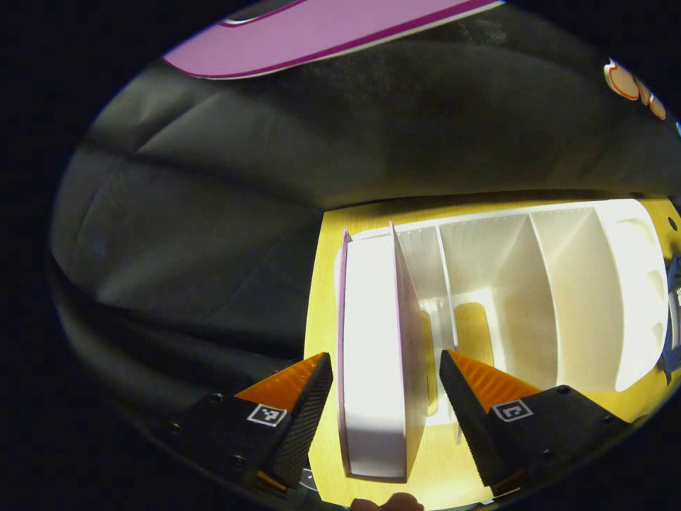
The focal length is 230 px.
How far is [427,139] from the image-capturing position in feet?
0.67

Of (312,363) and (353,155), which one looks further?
(353,155)

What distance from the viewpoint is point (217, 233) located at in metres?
0.34

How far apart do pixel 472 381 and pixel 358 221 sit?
366 millimetres

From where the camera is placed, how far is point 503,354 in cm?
21.8

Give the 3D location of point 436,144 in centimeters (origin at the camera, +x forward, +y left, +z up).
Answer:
(20.8, -10.0, 14.2)

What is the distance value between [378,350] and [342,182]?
0.24 metres

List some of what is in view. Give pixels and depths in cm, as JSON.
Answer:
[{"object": "yellow worktop", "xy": [328, 283], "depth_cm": 38.2}, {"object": "white bookshelf", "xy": [568, 298], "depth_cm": 17.2}]

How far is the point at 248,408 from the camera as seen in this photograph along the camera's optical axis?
68 mm

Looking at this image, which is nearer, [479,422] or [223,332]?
[479,422]

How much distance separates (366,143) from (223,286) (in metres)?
0.38

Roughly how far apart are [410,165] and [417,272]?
147 mm

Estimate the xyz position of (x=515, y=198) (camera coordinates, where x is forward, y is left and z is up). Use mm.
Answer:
(312, -312, 124)

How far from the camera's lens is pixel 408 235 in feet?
0.61

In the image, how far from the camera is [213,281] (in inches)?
15.14

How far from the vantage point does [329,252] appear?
16.21 inches

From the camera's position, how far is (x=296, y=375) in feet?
0.35

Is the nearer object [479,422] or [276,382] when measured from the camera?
[479,422]
